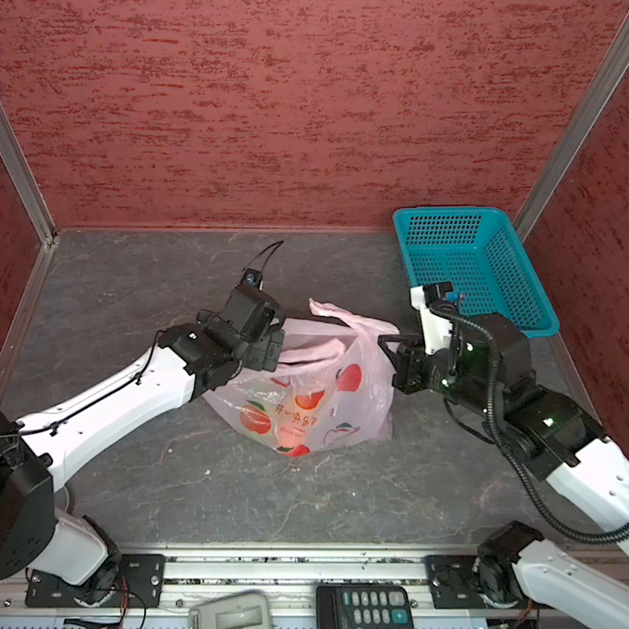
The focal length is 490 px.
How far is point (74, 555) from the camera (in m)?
0.588
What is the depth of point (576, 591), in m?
0.566
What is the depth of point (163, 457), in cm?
87.8
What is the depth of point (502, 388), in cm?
53.6
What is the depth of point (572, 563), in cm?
59.8
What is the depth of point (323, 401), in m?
0.802
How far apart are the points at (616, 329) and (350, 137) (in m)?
0.641
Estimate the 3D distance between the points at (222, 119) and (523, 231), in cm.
80.4
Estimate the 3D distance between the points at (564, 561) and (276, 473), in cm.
43.0
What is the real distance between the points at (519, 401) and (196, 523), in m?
0.540
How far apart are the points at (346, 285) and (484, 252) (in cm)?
35.1
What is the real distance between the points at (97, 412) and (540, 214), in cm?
113.9
